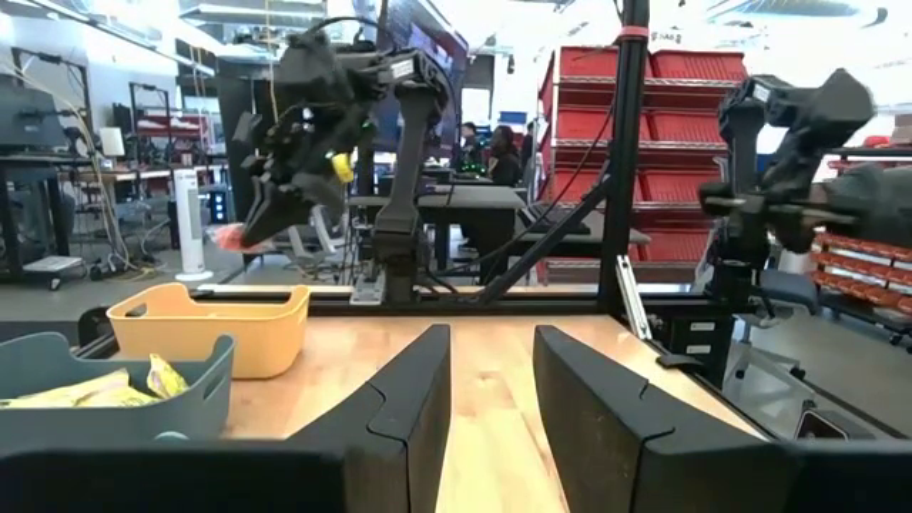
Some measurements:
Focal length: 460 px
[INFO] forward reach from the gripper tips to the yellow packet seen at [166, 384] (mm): 241
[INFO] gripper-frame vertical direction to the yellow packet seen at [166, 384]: down
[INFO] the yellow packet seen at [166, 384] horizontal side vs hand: left
